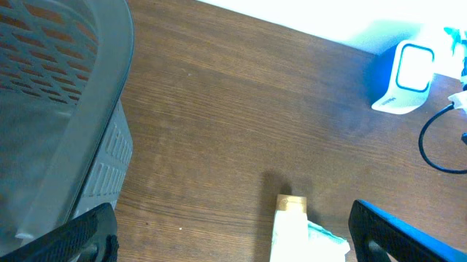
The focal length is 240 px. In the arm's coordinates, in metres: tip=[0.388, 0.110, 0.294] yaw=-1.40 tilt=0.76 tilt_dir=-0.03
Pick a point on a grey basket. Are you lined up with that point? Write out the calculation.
Grey basket: at (67, 36)
Spot straight below the gripper: (198, 204)
Gap right in the picture: about -0.130 m
Gap up in the picture: about 0.140 m
Picture right, in the arm's axes = (cos(yaw), sin(yaw)) = (cos(-1.40), sin(-1.40)) = (0.170, -0.985)
Picture up, in the arm's axes = (-sin(yaw), cos(yaw)) = (0.985, 0.170)
Move = gap right * picture right + gap up * picture up = -0.130 * (0.170, -0.985) + 0.140 * (0.985, 0.170) = (0.116, 0.152) m
Goal = tip + move = (0.388, 0.110) + (0.116, 0.152) = (0.504, 0.262) m
Length of the move = sqrt(0.116^2 + 0.152^2) = 0.191 m
Lined up (within 0.02 m)? 0.191 >= 0.02, so no
